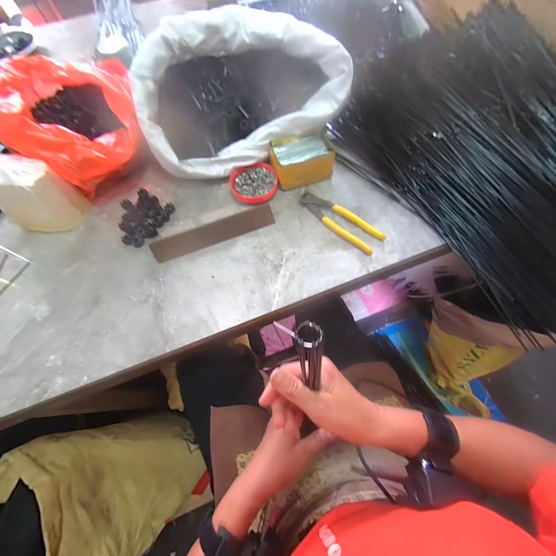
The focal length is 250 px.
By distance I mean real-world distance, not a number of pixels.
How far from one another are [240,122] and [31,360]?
52.5cm

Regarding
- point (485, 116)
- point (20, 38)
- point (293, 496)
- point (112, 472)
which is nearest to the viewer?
point (293, 496)

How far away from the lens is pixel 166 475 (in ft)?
2.05

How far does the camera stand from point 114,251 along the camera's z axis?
455 mm

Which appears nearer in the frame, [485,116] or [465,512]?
[465,512]

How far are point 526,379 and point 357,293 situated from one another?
814mm

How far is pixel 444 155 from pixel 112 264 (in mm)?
610

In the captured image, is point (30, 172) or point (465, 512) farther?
point (30, 172)

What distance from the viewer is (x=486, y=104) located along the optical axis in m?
0.44

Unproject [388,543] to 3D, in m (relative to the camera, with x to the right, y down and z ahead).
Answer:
(0.095, 0.229, 0.218)

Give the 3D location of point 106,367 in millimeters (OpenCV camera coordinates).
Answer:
(-252, 131, 372)

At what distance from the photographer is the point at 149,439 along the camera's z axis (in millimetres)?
642

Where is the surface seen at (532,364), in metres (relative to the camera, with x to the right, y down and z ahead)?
(1.088, 0.371, 1.082)

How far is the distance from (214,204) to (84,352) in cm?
32.7

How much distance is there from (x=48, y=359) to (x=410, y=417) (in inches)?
19.73

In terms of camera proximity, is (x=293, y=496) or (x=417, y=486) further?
(x=293, y=496)

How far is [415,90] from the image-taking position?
1.528 ft

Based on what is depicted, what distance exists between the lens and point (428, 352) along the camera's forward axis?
1.08m

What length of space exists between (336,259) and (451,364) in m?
0.84

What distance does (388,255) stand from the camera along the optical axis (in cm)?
42.4

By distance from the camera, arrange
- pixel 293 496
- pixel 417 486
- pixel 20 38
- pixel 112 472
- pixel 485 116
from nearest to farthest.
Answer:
pixel 417 486 → pixel 293 496 → pixel 485 116 → pixel 112 472 → pixel 20 38

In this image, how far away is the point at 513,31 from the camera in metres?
0.48

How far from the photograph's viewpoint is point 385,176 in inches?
19.08
